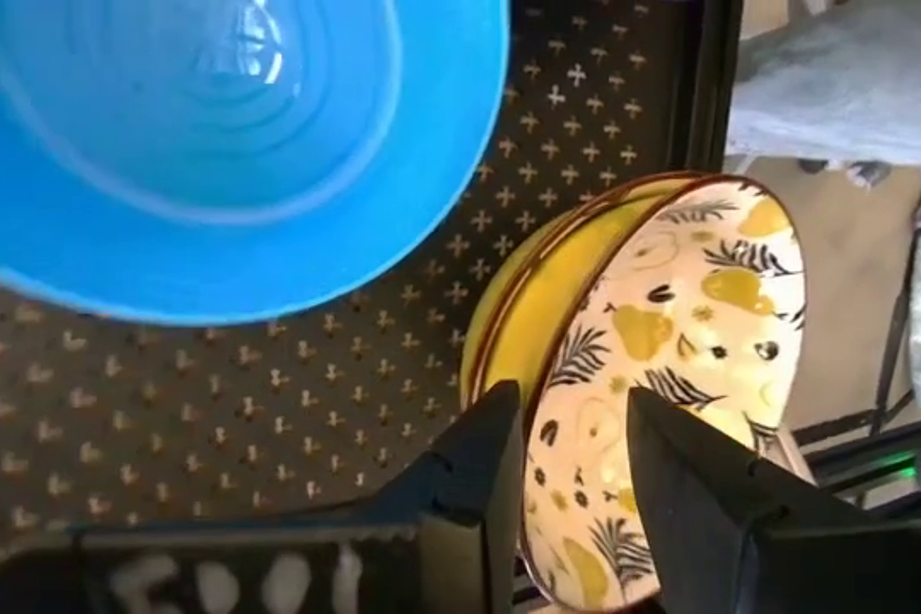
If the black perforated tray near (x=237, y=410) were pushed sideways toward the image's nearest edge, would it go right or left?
left
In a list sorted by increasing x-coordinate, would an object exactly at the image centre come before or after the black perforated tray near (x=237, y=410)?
after
